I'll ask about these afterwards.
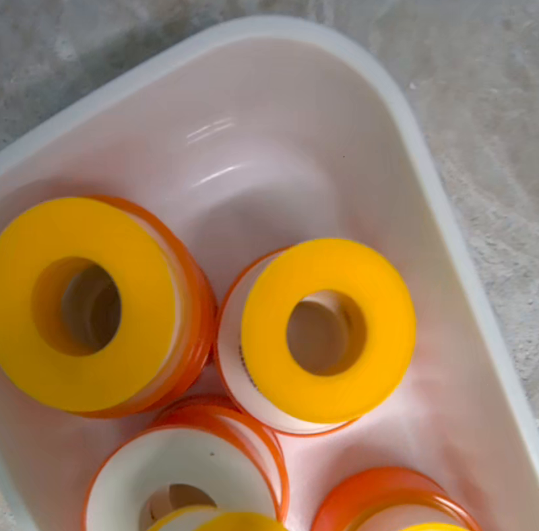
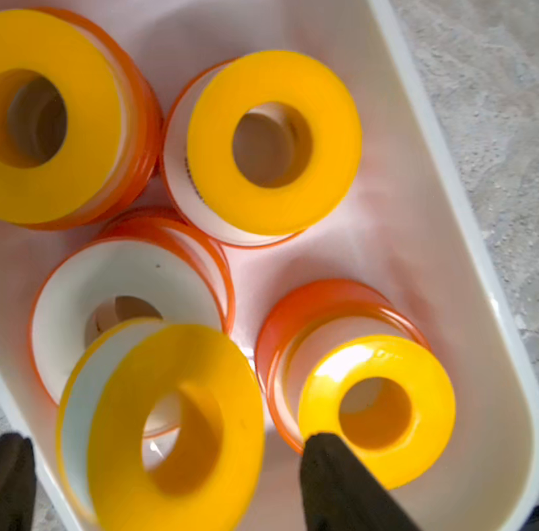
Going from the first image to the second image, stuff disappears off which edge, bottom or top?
top
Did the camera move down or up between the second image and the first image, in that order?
up
